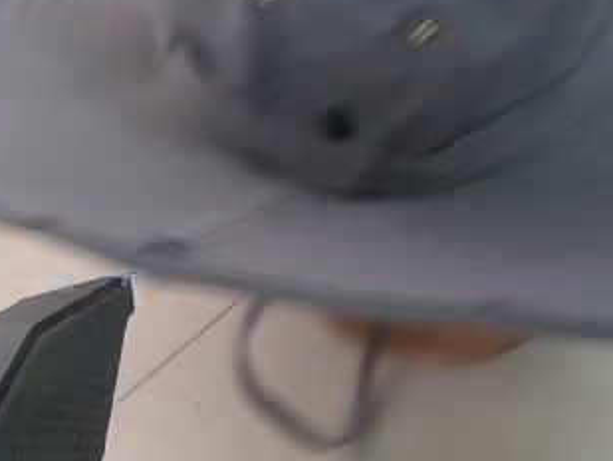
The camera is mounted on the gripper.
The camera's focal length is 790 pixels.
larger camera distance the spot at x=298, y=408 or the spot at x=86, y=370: the spot at x=298, y=408
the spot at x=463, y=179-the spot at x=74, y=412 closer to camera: the spot at x=74, y=412
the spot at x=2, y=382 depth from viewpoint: 7.0 cm
